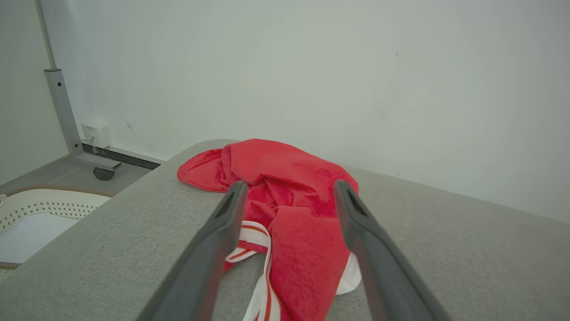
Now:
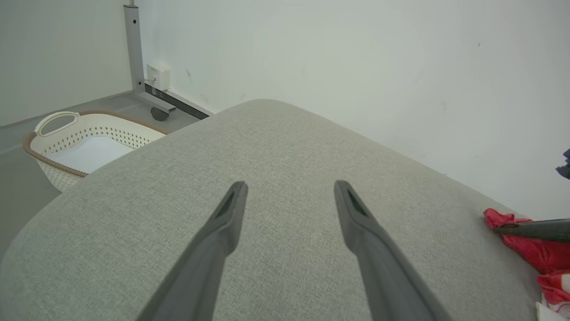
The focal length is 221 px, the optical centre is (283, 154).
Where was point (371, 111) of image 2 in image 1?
[318, 128]
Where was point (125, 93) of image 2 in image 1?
[61, 159]
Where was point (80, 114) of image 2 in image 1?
[7, 195]
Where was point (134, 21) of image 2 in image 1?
[59, 84]
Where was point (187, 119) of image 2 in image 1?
[136, 172]
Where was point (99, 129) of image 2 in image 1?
[33, 206]
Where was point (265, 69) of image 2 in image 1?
[208, 108]
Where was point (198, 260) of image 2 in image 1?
on the gripper
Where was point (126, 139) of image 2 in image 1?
[67, 210]
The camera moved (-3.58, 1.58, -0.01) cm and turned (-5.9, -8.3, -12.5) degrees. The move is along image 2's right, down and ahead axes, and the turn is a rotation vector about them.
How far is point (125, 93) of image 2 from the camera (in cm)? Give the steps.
In image 1: (61, 159)
Lens distortion: too large to triangulate
Depth by eye ≈ 86.4 cm
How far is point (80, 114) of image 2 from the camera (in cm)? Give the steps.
In image 1: (7, 195)
Lens distortion: too large to triangulate
Depth by eye ≈ 59.2 cm
